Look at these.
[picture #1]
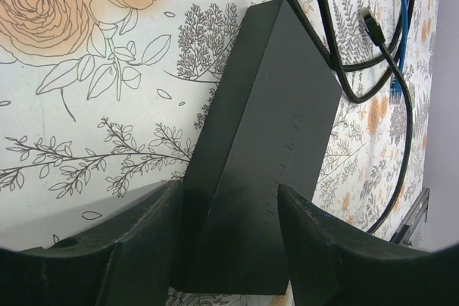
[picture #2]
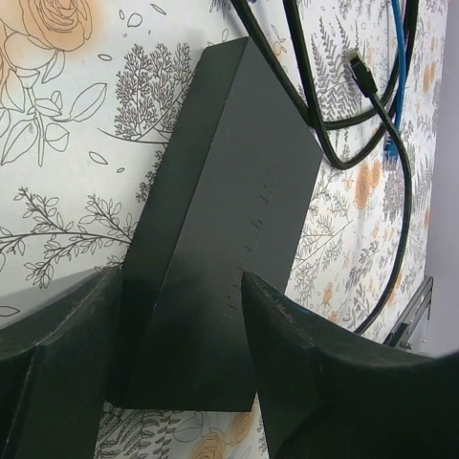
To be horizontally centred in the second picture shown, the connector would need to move left.
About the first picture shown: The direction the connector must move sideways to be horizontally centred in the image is left.
